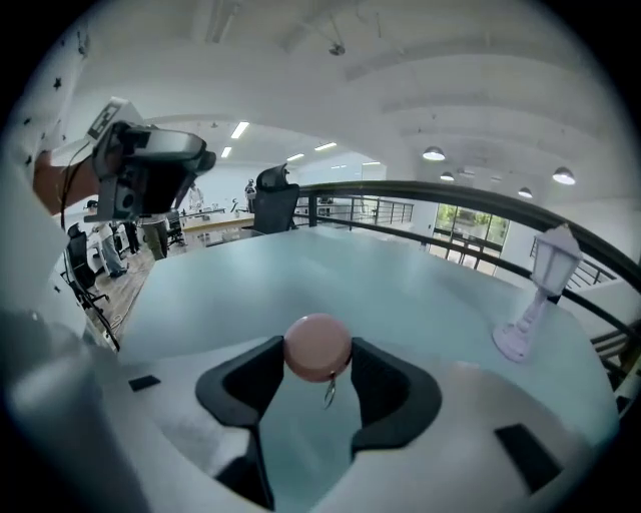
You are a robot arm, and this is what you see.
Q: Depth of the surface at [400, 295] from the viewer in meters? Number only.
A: 0.28
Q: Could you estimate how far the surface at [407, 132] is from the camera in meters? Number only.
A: 3.60
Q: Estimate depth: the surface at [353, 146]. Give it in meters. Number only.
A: 3.25
